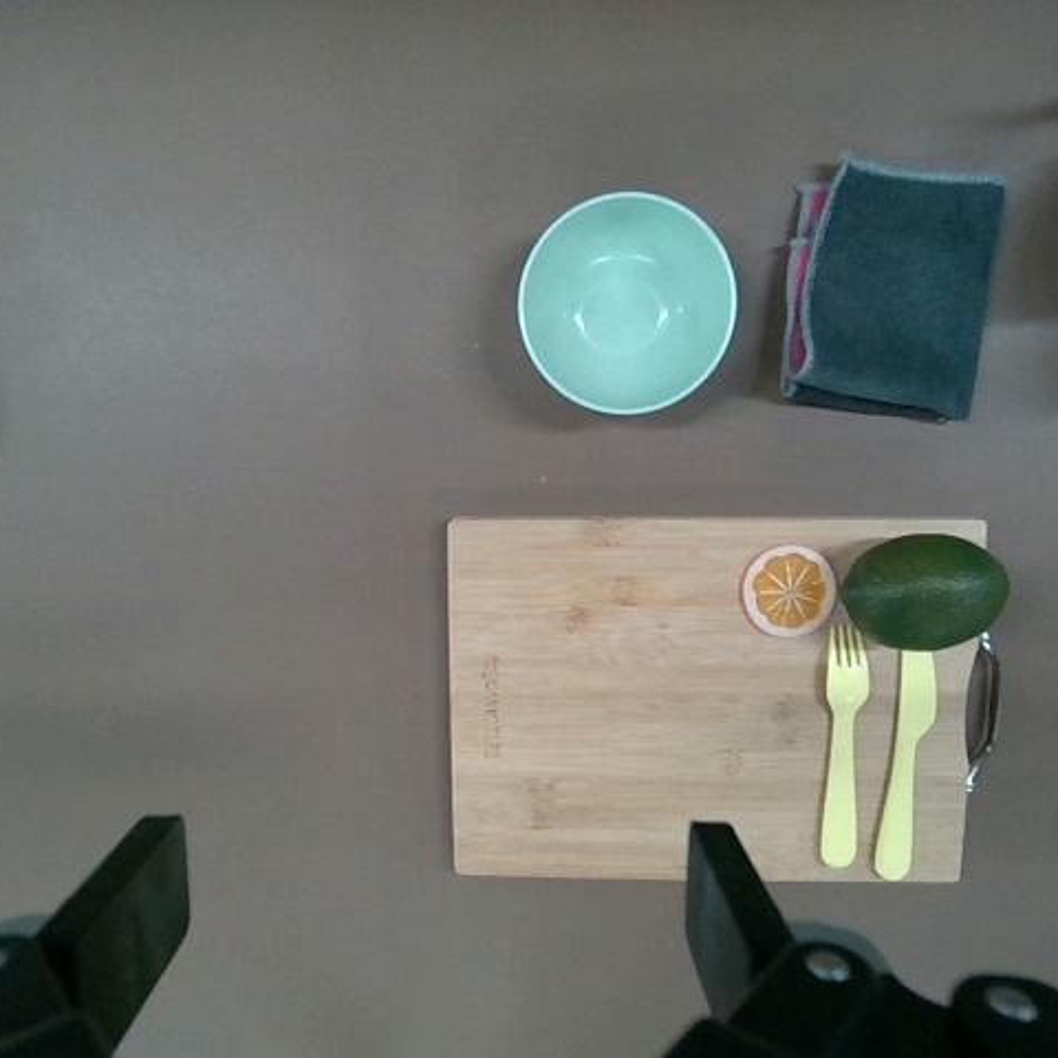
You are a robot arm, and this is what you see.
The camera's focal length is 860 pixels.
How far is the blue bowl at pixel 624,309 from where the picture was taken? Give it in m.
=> Around 0.512 m.
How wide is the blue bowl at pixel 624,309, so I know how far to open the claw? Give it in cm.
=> The blue bowl at pixel 624,309: about 12.1 cm.
